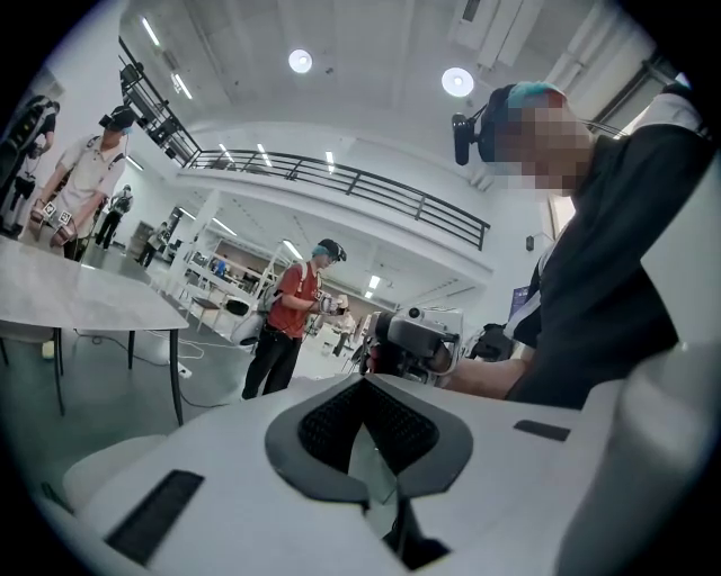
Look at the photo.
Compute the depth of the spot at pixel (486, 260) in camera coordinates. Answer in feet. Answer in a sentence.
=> Relative to the camera, the spot at pixel (486, 260) sits at a depth of 7.6 ft.
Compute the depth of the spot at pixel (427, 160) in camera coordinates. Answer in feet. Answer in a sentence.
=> Relative to the camera, the spot at pixel (427, 160) sits at a depth of 10.2 ft.
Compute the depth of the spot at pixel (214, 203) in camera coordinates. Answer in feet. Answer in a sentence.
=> Relative to the camera, the spot at pixel (214, 203) sits at a depth of 8.8 ft.
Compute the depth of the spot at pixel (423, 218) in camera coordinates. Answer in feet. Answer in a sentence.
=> Relative to the camera, the spot at pixel (423, 218) sits at a depth of 8.9 ft.
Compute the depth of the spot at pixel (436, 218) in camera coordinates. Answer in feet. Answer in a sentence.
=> Relative to the camera, the spot at pixel (436, 218) sits at a depth of 9.0 ft.
